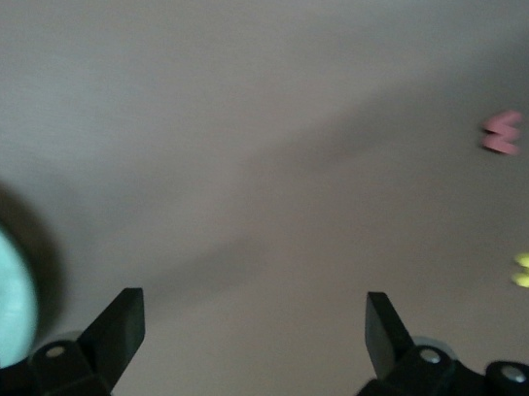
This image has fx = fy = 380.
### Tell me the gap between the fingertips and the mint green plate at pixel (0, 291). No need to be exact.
10 inches.

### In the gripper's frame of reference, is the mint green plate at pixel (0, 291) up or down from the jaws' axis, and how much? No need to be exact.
2 inches down.

